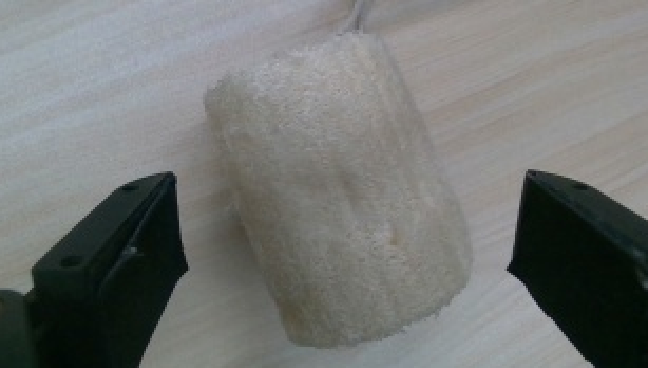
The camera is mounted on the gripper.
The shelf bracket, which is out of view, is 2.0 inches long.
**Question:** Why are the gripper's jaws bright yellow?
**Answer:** The gripper's jaws are not yellow; they are black.

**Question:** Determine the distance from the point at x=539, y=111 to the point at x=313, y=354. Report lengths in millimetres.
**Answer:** 138 mm

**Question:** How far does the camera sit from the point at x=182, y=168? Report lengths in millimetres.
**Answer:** About 161 mm from the camera.

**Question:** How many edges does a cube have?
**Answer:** Twelve edges

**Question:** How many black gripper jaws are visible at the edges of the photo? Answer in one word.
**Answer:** Two

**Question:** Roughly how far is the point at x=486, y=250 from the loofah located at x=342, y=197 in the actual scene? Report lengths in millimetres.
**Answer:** It's about 107 mm.

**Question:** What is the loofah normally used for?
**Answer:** It is normally used for scrubbing the skin while washing.

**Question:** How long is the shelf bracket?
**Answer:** The shelf bracket is 2.0 inches long.

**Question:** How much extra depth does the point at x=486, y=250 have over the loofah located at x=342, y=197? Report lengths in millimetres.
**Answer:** 82 mm more distance.

